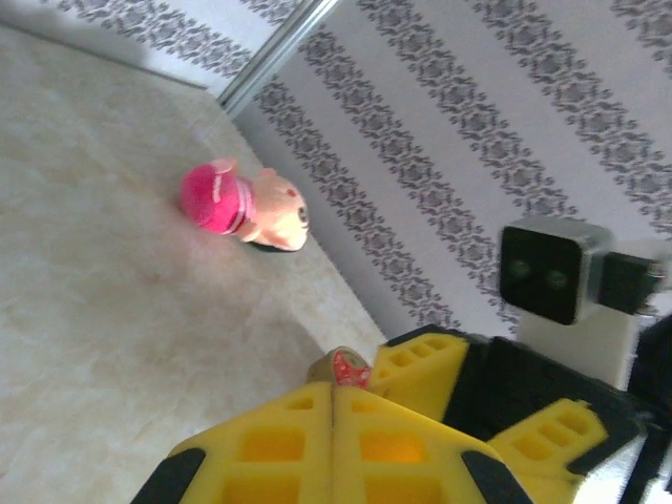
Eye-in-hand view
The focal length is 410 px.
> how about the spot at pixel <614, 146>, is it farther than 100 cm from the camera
nope
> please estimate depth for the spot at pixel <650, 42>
59.1 cm
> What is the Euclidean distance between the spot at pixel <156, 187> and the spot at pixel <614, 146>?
66.3 cm
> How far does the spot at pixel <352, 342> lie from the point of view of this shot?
63.4 cm
